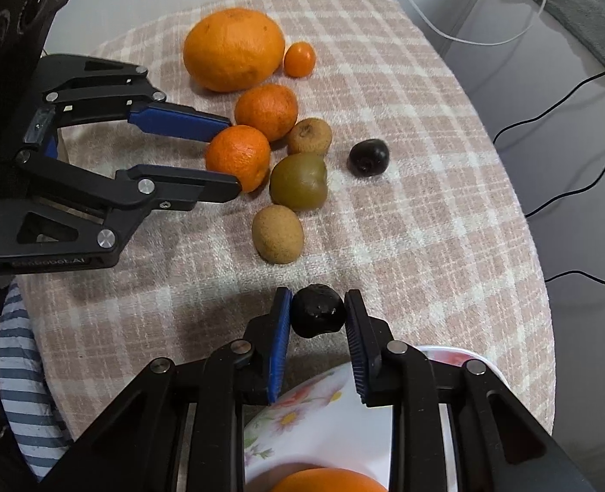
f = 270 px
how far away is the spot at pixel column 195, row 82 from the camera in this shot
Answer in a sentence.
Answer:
Along the camera's viewing axis, the spot at pixel column 195, row 82 is 6.6 inches out.
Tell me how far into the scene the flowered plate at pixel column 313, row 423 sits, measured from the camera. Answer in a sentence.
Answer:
Measured from the camera, the flowered plate at pixel column 313, row 423 is 4.6 inches away.
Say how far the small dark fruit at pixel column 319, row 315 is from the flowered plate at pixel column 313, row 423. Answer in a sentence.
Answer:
The estimated distance from the flowered plate at pixel column 313, row 423 to the small dark fruit at pixel column 319, row 315 is 2.5 inches.
